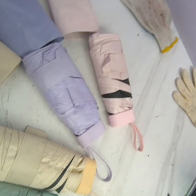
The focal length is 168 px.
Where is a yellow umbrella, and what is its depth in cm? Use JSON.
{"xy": [26, 160], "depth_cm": 21.0}
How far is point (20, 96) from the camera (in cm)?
25.6
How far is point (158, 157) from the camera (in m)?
0.39
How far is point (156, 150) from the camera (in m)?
0.39
